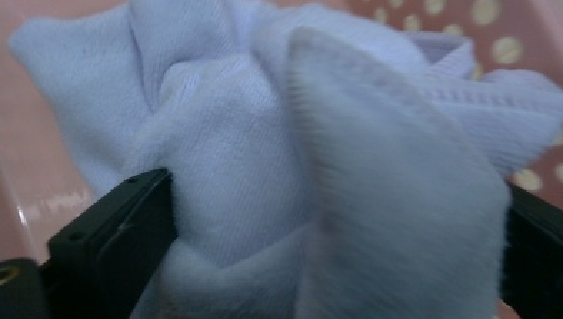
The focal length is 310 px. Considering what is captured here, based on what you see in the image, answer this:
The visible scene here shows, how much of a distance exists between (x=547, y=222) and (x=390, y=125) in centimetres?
3.7

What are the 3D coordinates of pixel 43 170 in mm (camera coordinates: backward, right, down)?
(-142, -111, 5)

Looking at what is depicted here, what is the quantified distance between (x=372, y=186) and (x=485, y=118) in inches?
1.40

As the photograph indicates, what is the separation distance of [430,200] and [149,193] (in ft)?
0.212

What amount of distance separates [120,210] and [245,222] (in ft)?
0.104

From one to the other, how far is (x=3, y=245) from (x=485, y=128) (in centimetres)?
18.2

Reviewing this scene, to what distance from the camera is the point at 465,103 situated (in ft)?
0.249

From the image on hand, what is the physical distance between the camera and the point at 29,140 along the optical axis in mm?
142

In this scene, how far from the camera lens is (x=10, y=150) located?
0.460 feet

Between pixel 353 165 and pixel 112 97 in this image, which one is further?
pixel 112 97

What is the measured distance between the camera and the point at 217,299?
81 mm

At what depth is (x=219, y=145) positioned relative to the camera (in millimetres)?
87

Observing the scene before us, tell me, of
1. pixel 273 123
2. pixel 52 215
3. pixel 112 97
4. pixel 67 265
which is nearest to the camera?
pixel 67 265

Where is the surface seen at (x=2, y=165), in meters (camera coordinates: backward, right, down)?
(-0.139, -0.128, 0.003)

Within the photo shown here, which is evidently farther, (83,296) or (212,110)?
(212,110)

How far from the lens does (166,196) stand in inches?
3.35

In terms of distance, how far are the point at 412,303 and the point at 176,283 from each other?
0.197 ft

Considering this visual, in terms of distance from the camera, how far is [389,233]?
2.44 inches

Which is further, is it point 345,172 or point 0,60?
point 0,60

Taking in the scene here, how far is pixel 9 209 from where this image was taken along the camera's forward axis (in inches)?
5.34

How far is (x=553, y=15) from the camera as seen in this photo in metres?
0.093

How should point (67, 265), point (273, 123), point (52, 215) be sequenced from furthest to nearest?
point (52, 215) > point (273, 123) > point (67, 265)

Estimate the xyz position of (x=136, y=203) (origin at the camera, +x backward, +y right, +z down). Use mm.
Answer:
(-72, -34, 10)
